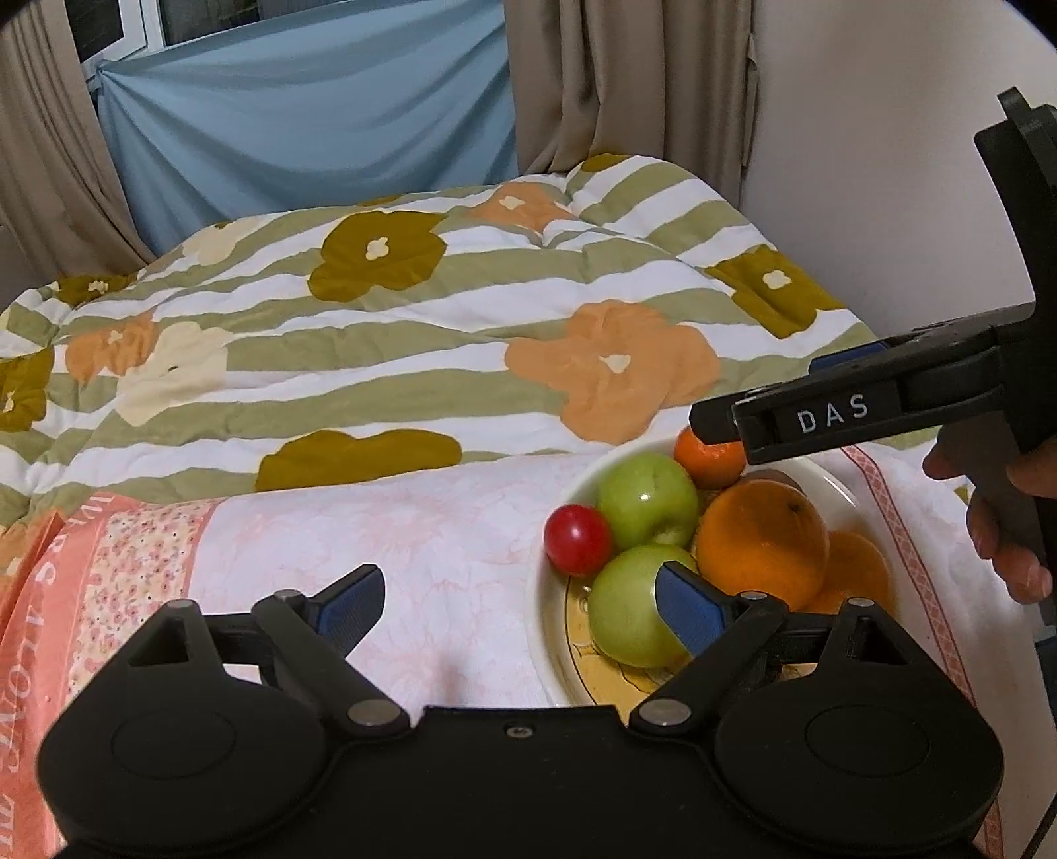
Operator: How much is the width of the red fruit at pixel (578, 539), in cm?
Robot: 3.1 cm wide.
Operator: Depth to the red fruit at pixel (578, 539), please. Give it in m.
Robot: It's 0.213 m away.
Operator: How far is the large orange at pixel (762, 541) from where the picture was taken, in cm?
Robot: Roughly 17.5 cm.
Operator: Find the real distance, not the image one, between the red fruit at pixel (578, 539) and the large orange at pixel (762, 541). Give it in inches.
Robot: About 3.1 in, straight-line.
